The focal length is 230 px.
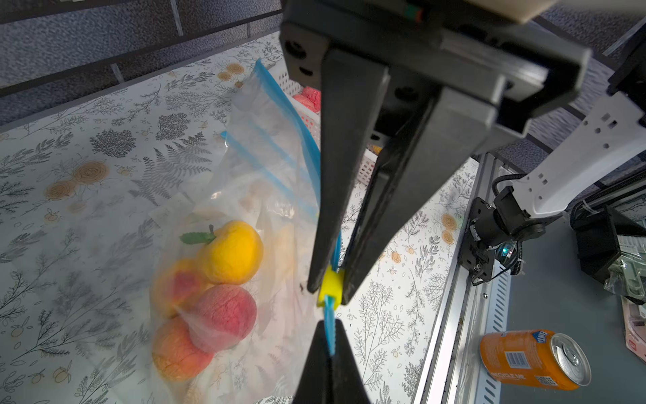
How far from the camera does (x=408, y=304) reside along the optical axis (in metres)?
0.39

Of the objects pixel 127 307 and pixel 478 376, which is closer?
pixel 127 307

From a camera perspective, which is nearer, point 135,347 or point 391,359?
point 135,347

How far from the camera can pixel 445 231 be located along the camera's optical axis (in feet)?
1.61

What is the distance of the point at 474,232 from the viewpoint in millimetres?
492

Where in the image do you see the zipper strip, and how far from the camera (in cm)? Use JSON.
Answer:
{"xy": [329, 315], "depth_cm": 8.3}

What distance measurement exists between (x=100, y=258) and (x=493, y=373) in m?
0.59

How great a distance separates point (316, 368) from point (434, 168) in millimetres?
66

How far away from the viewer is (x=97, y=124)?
0.39 metres

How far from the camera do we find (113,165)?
36.2 cm

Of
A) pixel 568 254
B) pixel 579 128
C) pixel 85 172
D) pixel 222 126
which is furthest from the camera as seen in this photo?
pixel 568 254

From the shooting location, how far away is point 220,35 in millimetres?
594

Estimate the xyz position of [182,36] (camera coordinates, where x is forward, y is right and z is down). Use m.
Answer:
(0.517, -0.329, -0.351)

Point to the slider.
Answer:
(330, 285)

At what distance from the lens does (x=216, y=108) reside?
47.6 cm

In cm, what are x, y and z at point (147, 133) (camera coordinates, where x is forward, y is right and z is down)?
(40.4, -32.0, -11.2)

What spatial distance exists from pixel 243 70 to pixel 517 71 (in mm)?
617

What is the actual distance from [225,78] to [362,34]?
57.2 centimetres

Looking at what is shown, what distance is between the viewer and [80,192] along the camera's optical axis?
329mm
